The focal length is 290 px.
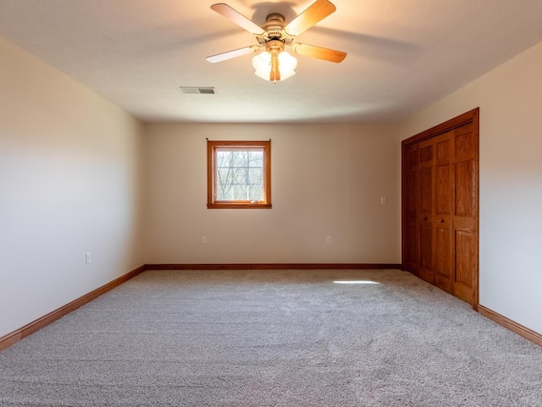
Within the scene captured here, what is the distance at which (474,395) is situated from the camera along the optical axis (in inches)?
63.4

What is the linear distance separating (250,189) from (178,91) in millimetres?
1947

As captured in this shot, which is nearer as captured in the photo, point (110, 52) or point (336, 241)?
point (110, 52)

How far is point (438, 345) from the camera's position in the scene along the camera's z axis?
2.16m

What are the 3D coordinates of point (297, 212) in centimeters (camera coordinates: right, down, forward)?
(43, 14, 467)

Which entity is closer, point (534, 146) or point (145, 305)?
point (534, 146)

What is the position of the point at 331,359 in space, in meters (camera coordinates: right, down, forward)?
(0.42, 1.07, 1.98)

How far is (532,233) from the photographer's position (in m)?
2.29

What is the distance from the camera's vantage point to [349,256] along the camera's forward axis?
4649mm

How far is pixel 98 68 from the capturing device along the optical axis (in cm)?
270

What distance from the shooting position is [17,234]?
7.62 feet

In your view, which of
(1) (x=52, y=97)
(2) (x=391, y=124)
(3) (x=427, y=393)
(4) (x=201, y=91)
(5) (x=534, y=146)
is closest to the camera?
(3) (x=427, y=393)

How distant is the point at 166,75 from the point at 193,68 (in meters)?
0.35

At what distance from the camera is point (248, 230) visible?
4.66 meters

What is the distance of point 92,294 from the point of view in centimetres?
327

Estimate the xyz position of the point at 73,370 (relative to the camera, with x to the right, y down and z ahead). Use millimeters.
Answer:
(-1267, 1073, 1882)

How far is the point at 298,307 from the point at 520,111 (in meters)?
2.65

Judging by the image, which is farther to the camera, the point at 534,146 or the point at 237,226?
the point at 237,226

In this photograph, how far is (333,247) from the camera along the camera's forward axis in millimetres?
4649

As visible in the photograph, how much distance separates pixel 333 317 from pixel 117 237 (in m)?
2.95

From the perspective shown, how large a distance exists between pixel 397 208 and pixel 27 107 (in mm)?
4699

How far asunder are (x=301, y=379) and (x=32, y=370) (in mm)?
1725

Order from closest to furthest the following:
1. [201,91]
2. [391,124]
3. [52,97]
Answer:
[52,97] → [201,91] → [391,124]
